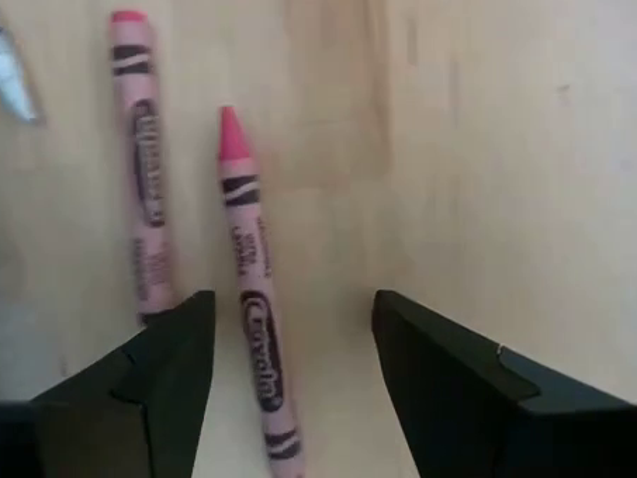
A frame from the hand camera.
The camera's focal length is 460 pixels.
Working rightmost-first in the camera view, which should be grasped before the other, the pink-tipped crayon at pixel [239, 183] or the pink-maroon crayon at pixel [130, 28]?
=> the pink-tipped crayon
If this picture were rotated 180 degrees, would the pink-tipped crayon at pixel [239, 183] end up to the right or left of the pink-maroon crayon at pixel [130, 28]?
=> left
